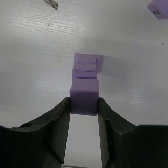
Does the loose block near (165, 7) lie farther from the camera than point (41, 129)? Yes
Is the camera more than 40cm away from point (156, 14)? No
